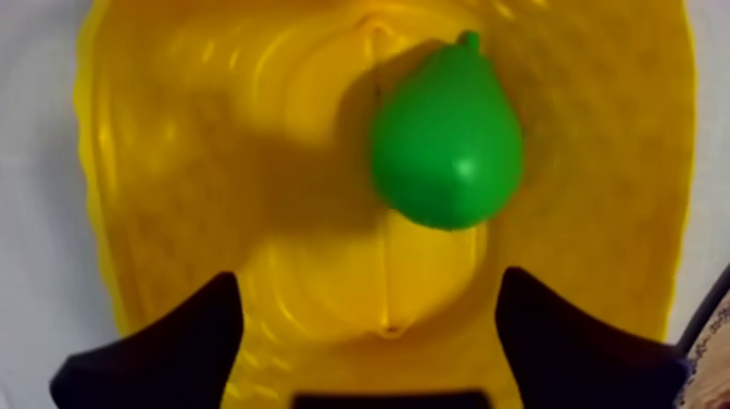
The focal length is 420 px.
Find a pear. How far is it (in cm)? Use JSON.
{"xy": [447, 136], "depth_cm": 14.1}
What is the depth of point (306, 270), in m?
0.219
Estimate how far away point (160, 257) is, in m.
0.137
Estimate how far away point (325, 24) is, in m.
0.180
